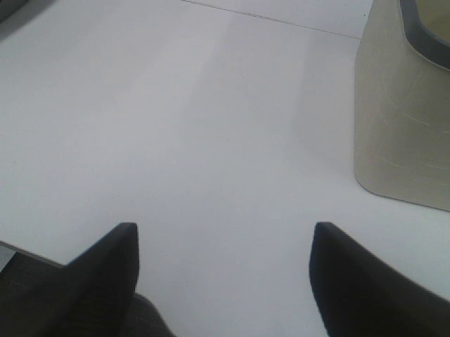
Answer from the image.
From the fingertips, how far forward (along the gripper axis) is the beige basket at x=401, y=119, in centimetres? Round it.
23
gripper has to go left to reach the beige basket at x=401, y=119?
no
